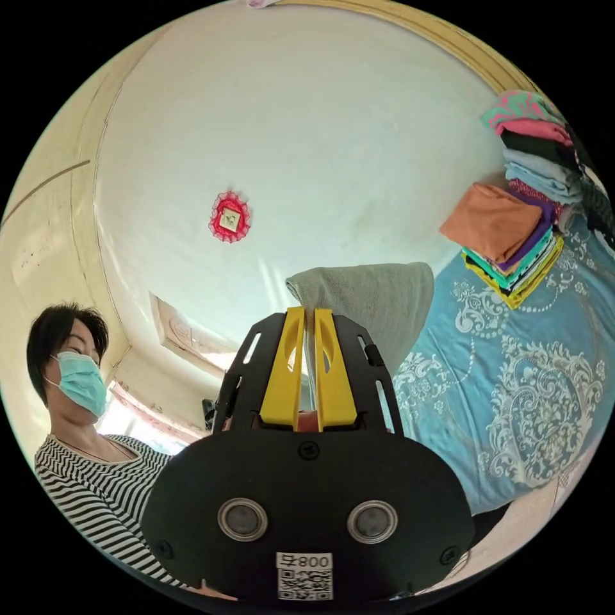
sensor-to-point (368, 168) distance (inches): 28.9
more distant: point (442, 220) or point (205, 290): point (205, 290)
range to point (382, 205) (inches): 33.5
point (375, 200) / point (382, 205) distance (inches): 1.9
point (448, 261) camera depth (inches): 37.5
depth to point (459, 275) (inches): 32.9
range to point (375, 200) (inches): 33.0
